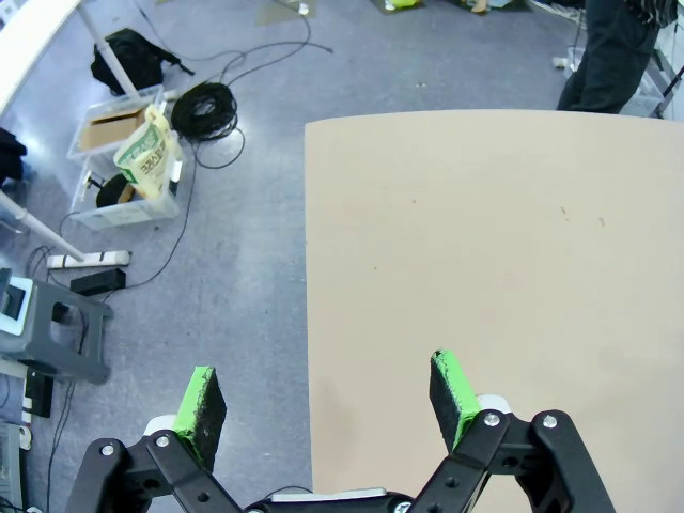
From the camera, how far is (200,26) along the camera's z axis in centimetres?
217.3

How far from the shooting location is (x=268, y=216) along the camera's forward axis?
59.76 inches

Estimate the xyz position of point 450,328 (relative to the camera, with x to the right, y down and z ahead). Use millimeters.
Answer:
(112, 69, 385)

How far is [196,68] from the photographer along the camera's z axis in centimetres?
197.8

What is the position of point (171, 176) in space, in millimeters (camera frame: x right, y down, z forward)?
(-737, -369, 1546)

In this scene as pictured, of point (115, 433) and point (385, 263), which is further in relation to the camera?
point (115, 433)

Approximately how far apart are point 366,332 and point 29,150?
9.285ft

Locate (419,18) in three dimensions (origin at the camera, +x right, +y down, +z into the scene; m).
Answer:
(0.459, -1.436, 1.945)

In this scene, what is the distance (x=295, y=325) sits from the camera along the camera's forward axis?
133.2 cm

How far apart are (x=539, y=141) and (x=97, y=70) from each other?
7.485 ft

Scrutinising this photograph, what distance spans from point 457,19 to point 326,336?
7.438 ft

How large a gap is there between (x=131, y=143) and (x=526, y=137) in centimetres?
141.1

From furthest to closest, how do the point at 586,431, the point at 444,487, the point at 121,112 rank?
the point at 121,112
the point at 586,431
the point at 444,487

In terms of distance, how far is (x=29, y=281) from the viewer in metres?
1.039

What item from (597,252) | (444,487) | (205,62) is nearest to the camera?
(444,487)

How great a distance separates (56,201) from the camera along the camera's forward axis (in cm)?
174.6

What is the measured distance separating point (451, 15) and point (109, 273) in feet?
7.589

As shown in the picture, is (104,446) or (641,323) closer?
(104,446)

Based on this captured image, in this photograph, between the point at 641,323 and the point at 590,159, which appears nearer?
the point at 641,323

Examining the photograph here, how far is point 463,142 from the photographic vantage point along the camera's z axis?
0.472 meters

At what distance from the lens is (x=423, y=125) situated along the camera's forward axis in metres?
0.487

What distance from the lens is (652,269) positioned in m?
0.378

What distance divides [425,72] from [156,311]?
1662 millimetres
